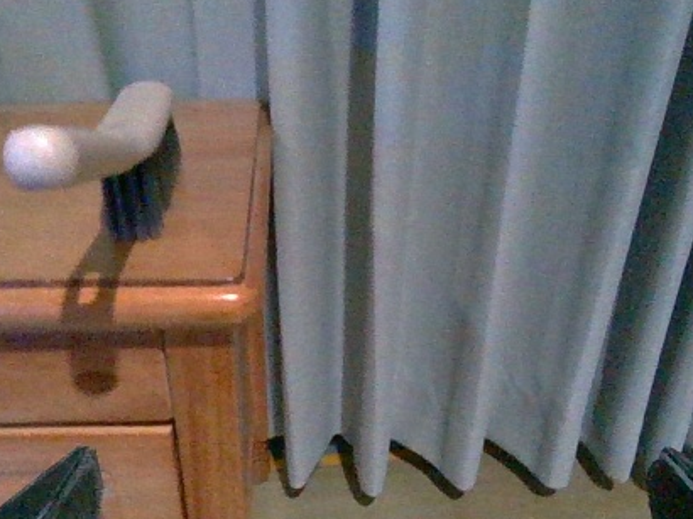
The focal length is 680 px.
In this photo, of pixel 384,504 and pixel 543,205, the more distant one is pixel 384,504.
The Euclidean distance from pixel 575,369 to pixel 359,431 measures 10.7 inches.
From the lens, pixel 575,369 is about 31.5 inches away.
